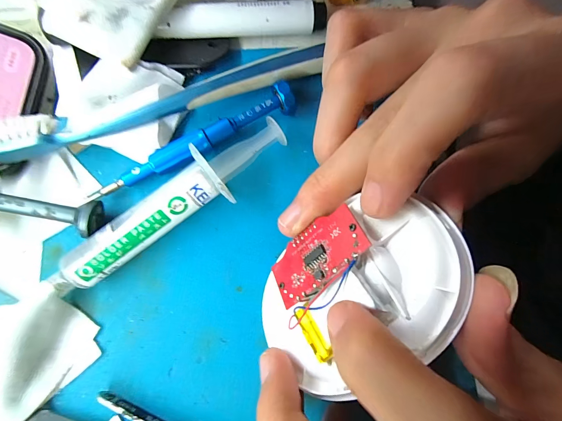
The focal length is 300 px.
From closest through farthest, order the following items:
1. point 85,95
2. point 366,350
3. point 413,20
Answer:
point 366,350 → point 413,20 → point 85,95

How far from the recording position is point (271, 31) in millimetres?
160

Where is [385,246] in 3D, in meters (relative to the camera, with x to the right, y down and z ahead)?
(0.037, 0.012, 0.105)

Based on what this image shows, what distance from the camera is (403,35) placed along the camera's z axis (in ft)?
0.390

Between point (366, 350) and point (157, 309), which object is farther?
point (157, 309)

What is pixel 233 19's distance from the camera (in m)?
0.155

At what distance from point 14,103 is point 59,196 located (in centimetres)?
4.9

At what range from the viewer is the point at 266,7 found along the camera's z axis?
0.153 metres

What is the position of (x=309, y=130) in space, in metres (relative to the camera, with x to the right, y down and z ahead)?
(0.015, -0.042, 0.158)

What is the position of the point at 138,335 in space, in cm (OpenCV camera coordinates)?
(-6.6, 5.8, 13.8)

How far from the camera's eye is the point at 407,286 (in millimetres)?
96

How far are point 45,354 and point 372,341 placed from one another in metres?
0.138

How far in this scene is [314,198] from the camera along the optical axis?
116 mm

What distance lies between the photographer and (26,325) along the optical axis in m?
0.120

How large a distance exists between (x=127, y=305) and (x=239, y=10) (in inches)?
6.12

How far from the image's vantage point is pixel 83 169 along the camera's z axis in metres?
0.153

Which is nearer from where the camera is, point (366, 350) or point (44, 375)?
point (366, 350)

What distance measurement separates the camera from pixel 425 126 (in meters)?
0.081

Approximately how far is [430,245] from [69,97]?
0.583 ft

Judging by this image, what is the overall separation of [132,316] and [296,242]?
86 millimetres

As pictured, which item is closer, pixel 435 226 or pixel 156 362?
pixel 435 226

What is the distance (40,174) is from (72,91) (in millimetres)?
45

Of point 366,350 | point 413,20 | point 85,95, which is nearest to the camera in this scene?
point 366,350
